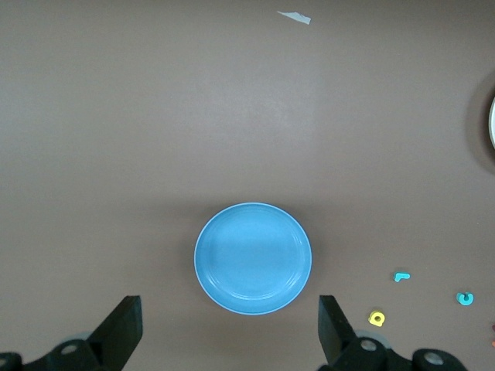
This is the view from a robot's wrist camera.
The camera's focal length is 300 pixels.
Operator: Distance, please: fingertips to the blue plate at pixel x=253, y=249. Tell me briefly.
Robot: Approximately 36.2 cm.
